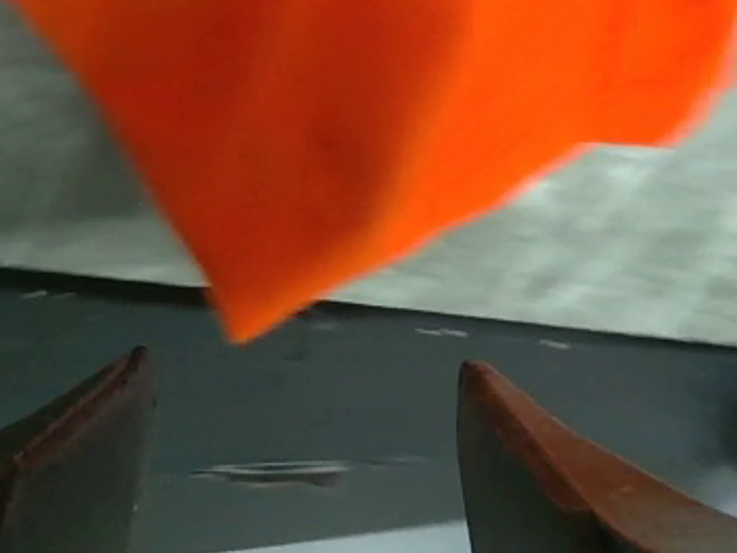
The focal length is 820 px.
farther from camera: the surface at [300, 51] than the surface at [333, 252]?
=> No
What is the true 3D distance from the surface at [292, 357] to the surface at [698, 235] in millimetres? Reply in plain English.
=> Somewhere around 148 millimeters.
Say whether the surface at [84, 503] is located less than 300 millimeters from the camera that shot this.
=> Yes
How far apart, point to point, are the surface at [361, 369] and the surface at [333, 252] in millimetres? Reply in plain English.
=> It comes to 82 millimeters.
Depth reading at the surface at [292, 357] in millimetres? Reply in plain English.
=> It's about 234 millimeters away.
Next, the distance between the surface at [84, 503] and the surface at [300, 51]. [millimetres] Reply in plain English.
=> Looks like 89 millimeters.
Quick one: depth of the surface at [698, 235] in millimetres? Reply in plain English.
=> Roughly 284 millimeters.
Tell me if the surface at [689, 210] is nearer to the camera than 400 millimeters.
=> Yes
